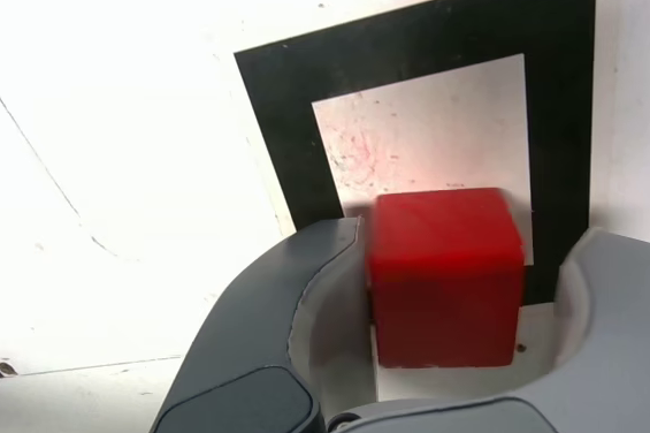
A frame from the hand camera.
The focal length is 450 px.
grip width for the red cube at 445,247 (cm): 4
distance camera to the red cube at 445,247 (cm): 11
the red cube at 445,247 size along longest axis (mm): 54
